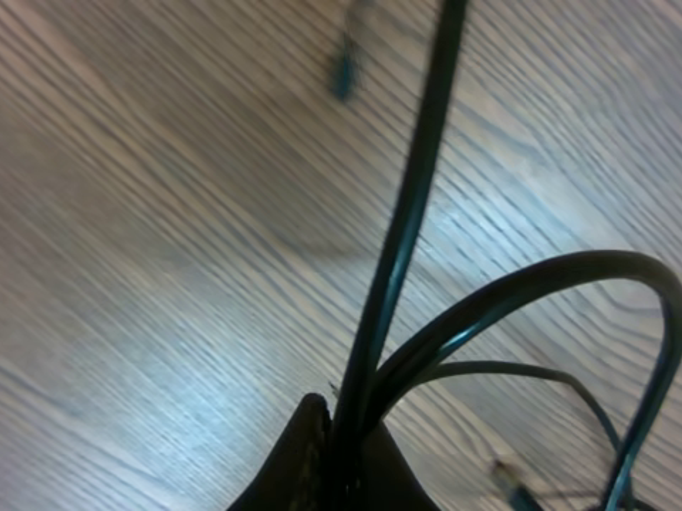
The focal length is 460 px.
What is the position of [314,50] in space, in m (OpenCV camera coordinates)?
(-0.013, -0.099, 0.222)

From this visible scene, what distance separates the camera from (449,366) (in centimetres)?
25.7

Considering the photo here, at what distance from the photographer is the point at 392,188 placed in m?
0.235

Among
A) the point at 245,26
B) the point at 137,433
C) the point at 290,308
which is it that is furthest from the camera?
the point at 137,433

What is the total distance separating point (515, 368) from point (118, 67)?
260 mm

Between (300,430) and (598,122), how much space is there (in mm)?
221

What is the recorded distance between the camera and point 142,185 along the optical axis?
0.786 ft

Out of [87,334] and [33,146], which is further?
[87,334]

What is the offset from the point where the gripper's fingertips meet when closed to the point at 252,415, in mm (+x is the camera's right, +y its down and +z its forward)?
(-51, 59, 173)

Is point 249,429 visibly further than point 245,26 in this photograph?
Yes

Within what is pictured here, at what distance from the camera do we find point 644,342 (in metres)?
0.249

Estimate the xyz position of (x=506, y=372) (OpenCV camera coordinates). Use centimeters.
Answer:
(9.2, 6.5, 25.6)

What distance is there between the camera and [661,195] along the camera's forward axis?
23.1 centimetres

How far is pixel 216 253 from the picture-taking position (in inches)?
9.70

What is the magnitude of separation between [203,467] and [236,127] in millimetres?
200

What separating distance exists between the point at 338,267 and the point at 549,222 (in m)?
0.111

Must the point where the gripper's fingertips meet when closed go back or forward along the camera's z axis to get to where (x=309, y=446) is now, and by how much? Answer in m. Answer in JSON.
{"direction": "back", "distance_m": 0.025}

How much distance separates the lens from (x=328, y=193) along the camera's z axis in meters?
0.237

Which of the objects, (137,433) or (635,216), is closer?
(635,216)

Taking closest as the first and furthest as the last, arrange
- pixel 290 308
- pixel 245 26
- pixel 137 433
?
pixel 245 26 → pixel 290 308 → pixel 137 433

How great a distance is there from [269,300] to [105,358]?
0.335ft

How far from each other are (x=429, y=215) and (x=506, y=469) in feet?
0.524

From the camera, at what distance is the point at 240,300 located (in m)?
0.252

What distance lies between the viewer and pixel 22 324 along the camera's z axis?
0.855 feet

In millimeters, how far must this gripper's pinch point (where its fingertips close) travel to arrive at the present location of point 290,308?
159

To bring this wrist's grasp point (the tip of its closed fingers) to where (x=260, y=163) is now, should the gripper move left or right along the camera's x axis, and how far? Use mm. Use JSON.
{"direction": "left", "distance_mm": 41}

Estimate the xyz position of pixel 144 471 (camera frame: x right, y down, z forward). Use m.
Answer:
(-0.120, 0.132, 0.280)
